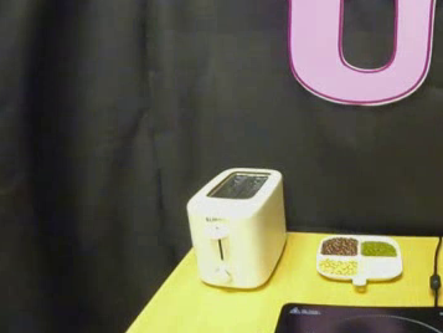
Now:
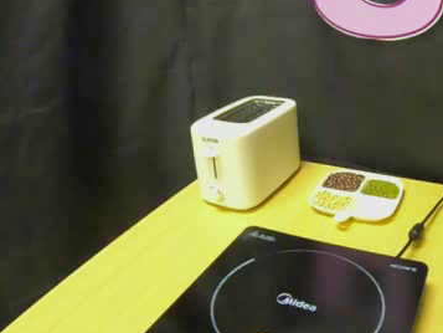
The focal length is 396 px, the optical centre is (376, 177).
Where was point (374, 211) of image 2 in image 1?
[384, 271]
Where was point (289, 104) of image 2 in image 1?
[276, 176]
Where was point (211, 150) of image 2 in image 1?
[217, 231]
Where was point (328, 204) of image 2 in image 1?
[337, 271]
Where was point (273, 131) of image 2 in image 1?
[271, 204]
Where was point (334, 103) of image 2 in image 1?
[314, 171]
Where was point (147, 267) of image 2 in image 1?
out of view
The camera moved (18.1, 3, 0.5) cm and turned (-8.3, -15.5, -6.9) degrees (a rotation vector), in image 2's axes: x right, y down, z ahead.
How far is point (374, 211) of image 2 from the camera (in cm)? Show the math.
Match in image 1: (384, 271)
Lens distortion: too large to triangulate
Depth by eye ≈ 65.2 cm
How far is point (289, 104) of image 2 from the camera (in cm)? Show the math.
Match in image 1: (276, 176)
Lens distortion: too large to triangulate
Depth by eye ≈ 72.7 cm
